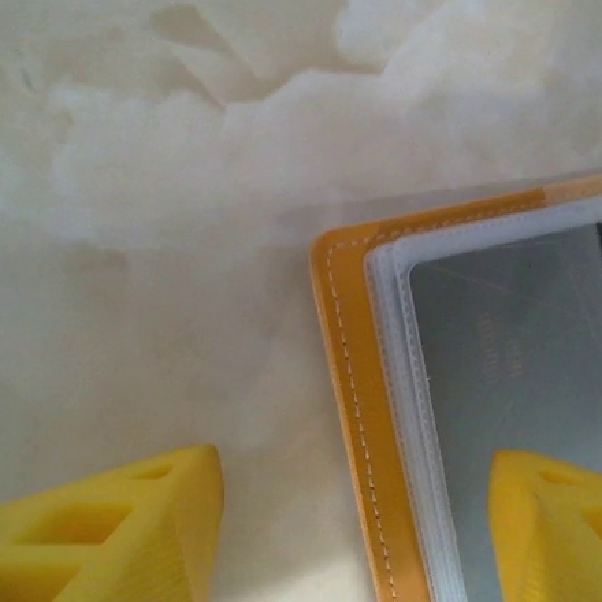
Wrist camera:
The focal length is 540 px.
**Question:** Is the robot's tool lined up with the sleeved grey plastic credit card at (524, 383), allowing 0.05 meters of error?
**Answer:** yes

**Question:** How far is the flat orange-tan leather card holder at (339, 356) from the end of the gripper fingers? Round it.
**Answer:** 1 inch

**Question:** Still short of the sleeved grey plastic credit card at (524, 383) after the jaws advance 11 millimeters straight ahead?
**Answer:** yes

